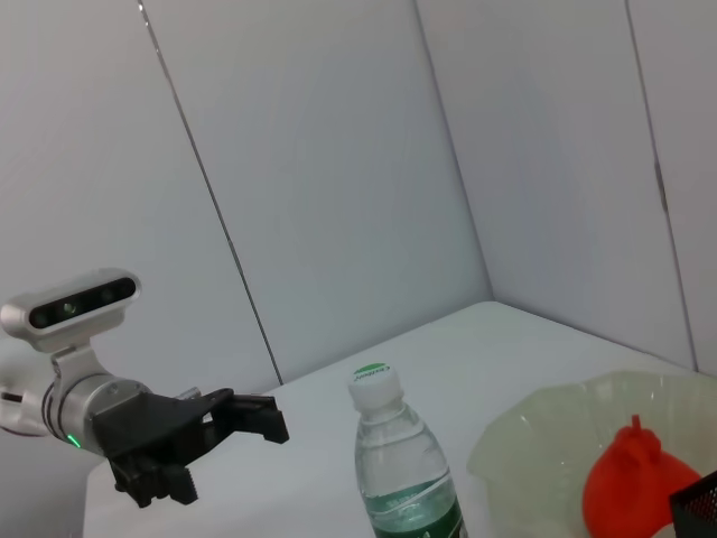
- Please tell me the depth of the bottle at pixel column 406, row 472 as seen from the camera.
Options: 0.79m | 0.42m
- 0.42m
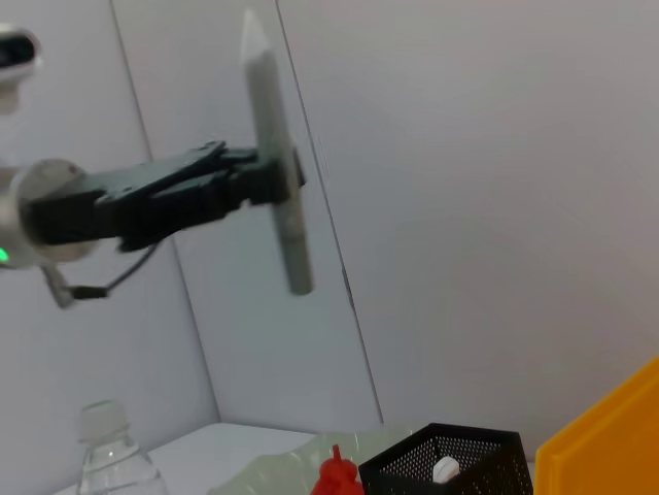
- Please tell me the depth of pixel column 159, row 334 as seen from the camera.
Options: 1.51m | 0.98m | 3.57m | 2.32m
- 0.98m
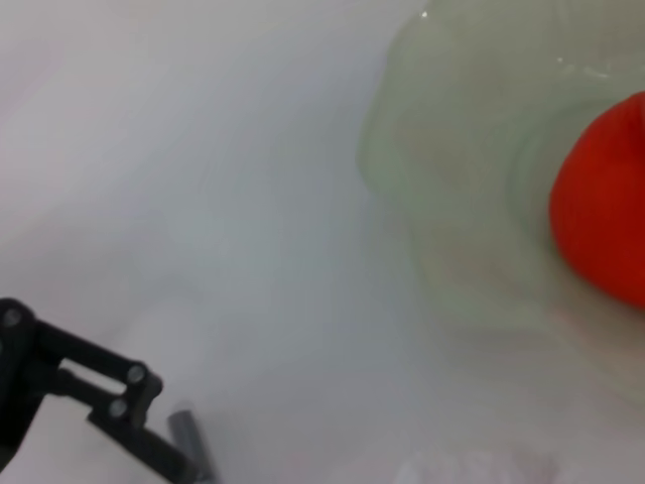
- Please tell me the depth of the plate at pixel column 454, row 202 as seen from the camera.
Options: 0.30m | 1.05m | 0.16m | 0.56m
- 0.30m
